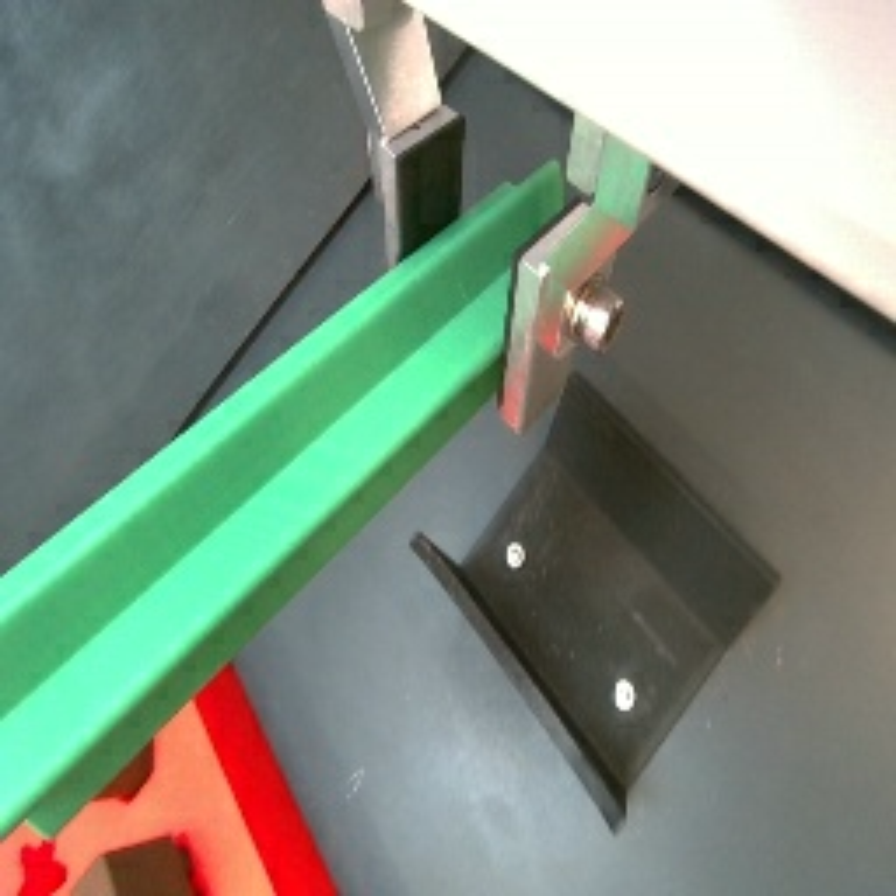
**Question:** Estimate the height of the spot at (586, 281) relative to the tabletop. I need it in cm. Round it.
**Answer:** 19cm

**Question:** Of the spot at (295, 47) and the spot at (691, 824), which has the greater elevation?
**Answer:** the spot at (295, 47)

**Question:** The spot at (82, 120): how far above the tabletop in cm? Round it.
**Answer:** 11cm

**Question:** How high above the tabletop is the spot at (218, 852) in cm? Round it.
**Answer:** 5cm

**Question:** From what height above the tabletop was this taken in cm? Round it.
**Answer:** 31cm

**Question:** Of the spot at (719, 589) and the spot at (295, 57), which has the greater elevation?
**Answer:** the spot at (295, 57)

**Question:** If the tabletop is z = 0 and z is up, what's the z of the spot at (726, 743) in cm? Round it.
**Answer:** 0cm

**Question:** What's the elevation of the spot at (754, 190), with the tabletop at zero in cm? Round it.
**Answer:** 25cm

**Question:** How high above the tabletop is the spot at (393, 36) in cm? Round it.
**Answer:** 22cm

